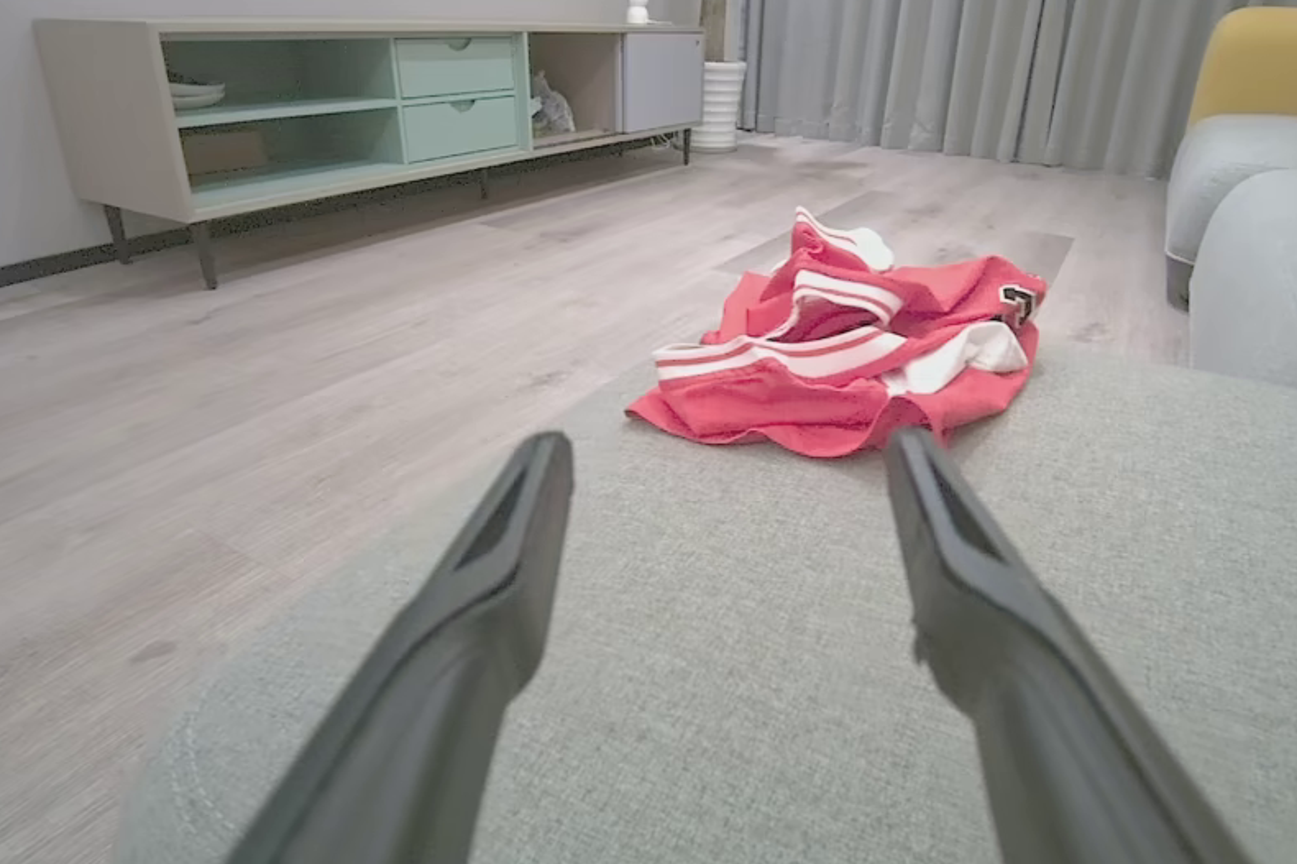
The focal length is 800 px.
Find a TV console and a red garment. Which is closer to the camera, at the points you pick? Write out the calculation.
TV console: pixel (370, 104), depth ≈ 187.6 cm
Red garment: pixel (866, 345), depth ≈ 40.2 cm
Comparison: 40.2 < 187.6
Answer: red garment
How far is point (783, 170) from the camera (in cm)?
314.4
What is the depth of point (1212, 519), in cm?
31.6
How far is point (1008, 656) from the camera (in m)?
0.074
